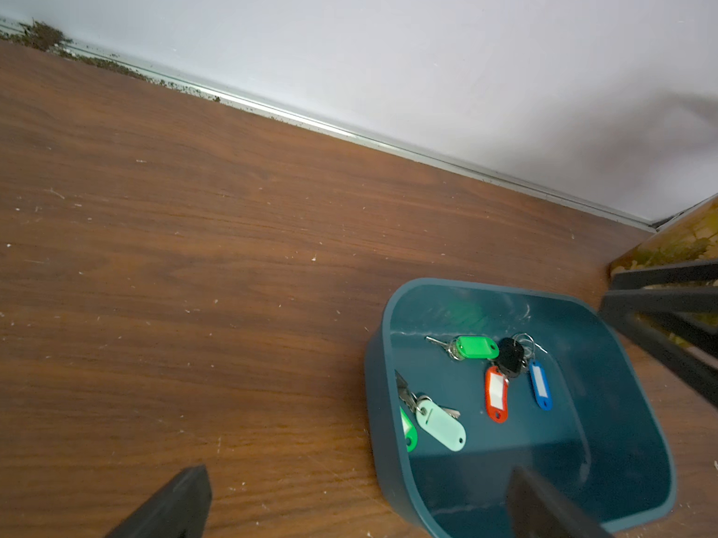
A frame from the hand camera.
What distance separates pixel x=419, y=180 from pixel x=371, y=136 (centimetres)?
The distance is about 8.4 cm.
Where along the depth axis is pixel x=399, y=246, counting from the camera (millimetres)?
About 343 mm.
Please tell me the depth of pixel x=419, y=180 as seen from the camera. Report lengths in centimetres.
41.2 cm, roughly.
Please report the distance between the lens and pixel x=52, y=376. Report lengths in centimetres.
17.9 cm, roughly.
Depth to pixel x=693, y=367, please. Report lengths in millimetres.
It's roughly 162 mm from the lens.
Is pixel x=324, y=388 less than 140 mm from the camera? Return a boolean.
false
